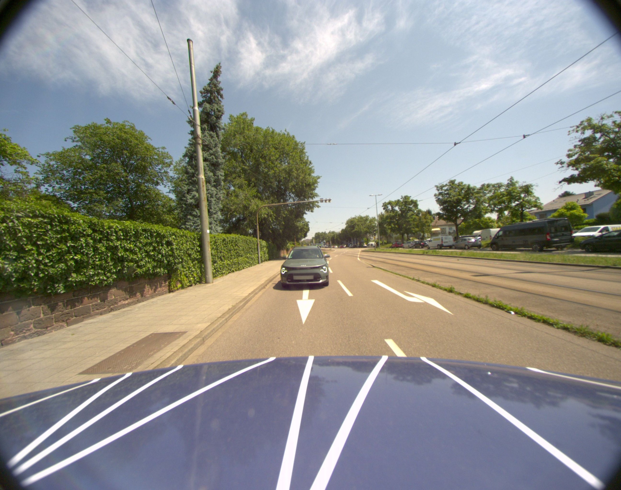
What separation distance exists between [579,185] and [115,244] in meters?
26.9

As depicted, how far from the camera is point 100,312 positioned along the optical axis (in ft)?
17.0

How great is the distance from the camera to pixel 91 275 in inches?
192

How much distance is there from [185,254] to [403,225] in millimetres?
52639

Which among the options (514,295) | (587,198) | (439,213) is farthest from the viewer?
(587,198)

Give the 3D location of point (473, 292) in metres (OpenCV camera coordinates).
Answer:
(5.39, 1.49, 7.27)

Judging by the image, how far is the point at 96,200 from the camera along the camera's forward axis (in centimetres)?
1451

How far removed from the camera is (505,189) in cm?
2253

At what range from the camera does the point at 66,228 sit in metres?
4.29

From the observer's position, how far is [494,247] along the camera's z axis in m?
22.4

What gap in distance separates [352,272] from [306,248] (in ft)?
17.7

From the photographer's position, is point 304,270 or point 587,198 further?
point 587,198

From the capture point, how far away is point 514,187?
22.5m

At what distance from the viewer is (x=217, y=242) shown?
11512mm

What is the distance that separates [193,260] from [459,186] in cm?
3712

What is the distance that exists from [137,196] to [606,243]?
33.8m

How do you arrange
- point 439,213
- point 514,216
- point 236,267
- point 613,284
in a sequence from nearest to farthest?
point 613,284 → point 236,267 → point 514,216 → point 439,213

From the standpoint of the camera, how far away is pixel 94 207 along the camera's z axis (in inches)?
577

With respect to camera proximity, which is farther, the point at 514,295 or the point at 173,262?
the point at 173,262

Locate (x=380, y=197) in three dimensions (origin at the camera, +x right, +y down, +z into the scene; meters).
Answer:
(12.54, -9.11, 39.79)

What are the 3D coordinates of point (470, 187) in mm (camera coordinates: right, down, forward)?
(20911, -7914, 28700)

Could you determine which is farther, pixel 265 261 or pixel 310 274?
pixel 265 261

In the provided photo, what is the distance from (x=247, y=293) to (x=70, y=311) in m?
4.21
